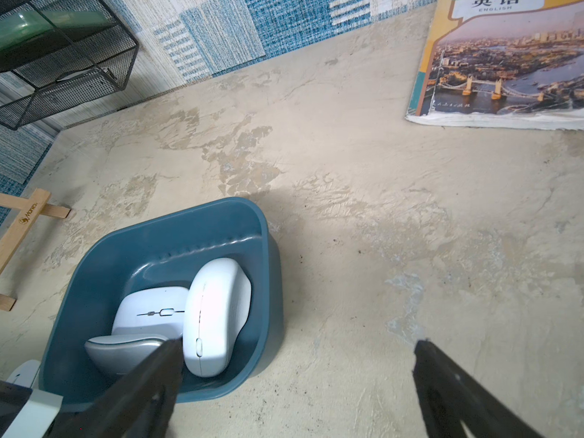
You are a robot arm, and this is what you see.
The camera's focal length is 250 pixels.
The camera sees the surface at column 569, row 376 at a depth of 17 centimetres.
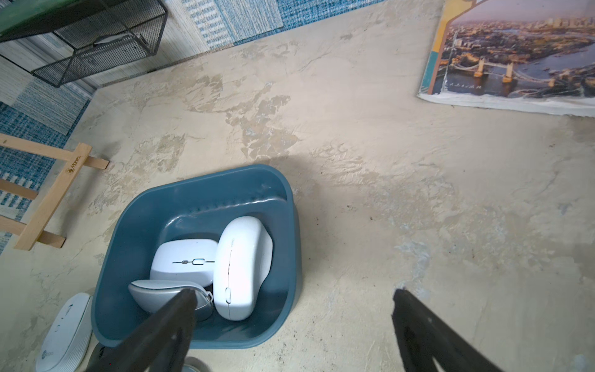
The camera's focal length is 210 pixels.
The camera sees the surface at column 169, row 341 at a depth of 8 centimetres.
